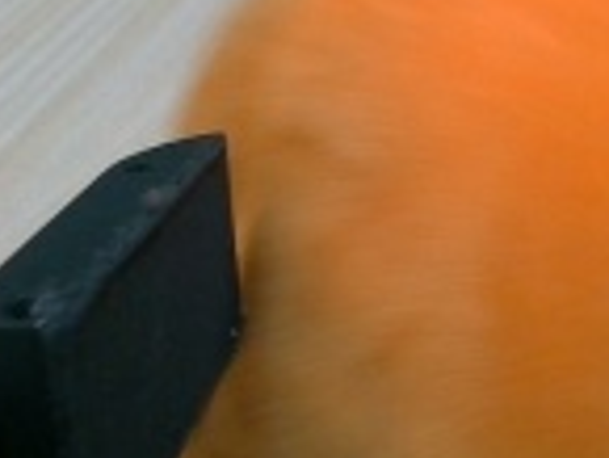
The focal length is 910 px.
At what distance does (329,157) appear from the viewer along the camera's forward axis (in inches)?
3.87

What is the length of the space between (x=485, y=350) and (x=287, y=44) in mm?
42

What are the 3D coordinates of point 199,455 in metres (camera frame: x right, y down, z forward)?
(-0.010, 0.023, 0.103)

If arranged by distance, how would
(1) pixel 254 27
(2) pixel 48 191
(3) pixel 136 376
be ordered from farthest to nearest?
(2) pixel 48 191 > (1) pixel 254 27 > (3) pixel 136 376

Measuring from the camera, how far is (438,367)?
8.7 cm

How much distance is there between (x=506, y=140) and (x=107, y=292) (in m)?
0.050

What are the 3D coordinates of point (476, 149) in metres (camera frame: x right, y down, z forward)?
(0.020, -0.009, 0.106)

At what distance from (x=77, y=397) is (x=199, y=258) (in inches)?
0.87

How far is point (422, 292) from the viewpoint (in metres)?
0.090

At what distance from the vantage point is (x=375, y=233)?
9.4cm

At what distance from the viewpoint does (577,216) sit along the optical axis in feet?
0.285

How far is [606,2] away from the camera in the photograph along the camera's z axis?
4.36 inches

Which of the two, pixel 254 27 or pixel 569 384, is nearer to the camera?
pixel 569 384

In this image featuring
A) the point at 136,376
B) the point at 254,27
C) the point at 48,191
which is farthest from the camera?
the point at 48,191

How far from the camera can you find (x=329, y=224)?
0.097 metres

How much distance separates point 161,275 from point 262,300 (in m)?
0.020

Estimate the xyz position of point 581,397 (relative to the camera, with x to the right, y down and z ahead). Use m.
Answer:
(0.026, 0.016, 0.083)

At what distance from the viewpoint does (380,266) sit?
93 mm

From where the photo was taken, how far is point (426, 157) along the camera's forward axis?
98 millimetres

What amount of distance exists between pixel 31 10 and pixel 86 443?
222 mm

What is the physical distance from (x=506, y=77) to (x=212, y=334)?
4.7 centimetres
